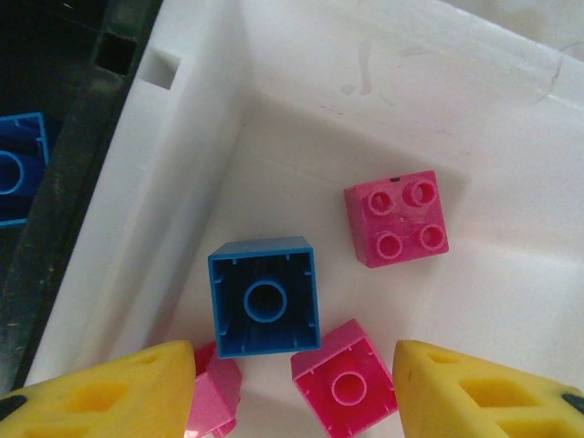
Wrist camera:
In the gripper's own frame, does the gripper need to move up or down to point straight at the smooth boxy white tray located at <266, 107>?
Shift up.

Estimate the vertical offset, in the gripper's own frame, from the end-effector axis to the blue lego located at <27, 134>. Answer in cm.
Move the gripper 4.8 centimetres up.

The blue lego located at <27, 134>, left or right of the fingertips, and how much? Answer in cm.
Looks like 8.8 centimetres to the left.

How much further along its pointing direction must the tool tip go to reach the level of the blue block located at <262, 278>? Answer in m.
Around 0.028 metres to go.

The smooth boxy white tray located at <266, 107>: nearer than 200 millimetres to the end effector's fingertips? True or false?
True

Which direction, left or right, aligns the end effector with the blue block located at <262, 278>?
Left, no doubt.

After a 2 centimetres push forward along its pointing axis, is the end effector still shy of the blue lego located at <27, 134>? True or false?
True

